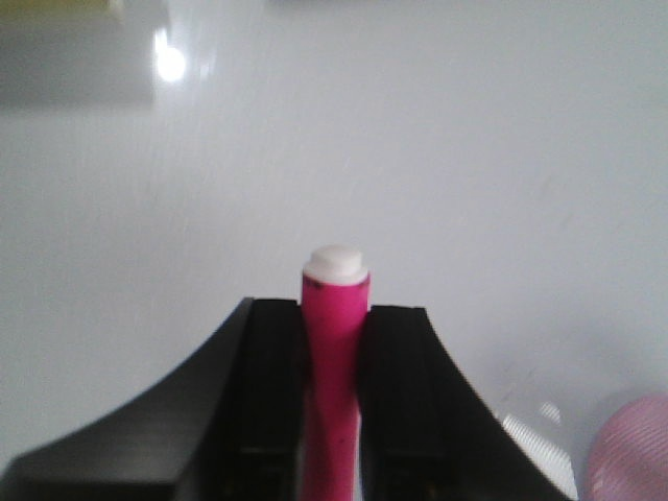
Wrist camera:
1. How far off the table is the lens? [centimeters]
approximately 24.0 centimeters
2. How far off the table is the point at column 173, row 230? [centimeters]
approximately 0.0 centimeters
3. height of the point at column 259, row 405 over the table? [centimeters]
approximately 15.4 centimeters
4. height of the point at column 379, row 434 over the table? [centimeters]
approximately 16.2 centimeters
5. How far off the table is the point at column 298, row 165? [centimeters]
approximately 0.0 centimeters
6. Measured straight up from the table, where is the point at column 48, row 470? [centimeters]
approximately 17.2 centimeters
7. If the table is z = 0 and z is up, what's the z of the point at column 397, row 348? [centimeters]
approximately 14.2 centimeters
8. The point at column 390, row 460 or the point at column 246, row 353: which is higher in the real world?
the point at column 390, row 460
